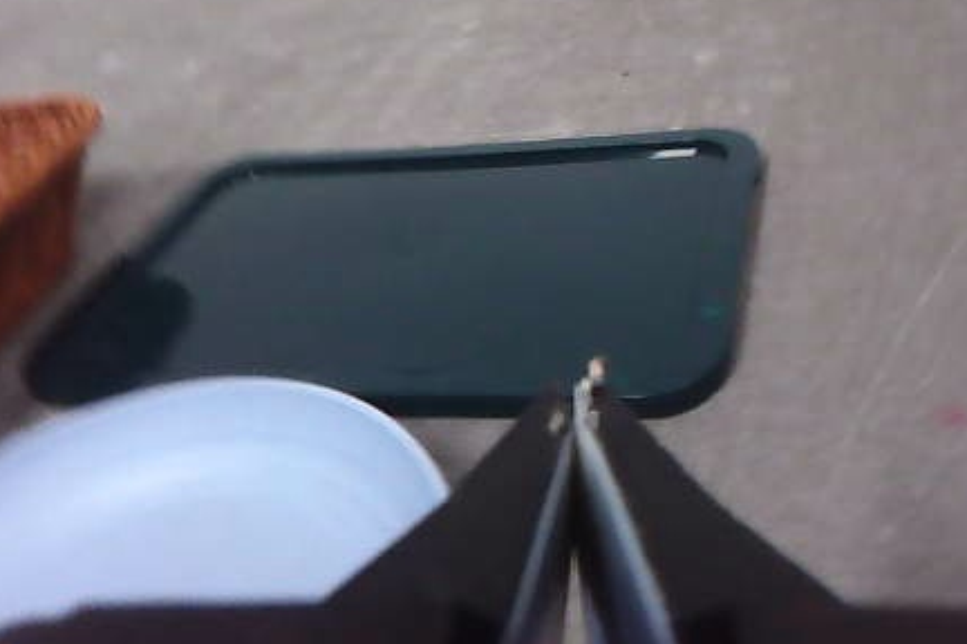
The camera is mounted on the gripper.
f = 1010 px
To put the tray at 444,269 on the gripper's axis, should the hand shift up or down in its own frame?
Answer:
down
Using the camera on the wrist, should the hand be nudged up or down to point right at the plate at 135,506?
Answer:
down
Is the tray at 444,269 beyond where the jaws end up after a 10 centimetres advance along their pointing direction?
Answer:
Yes
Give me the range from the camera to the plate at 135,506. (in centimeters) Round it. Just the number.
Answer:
31
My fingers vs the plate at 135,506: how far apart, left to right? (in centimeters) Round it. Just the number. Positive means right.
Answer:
-14
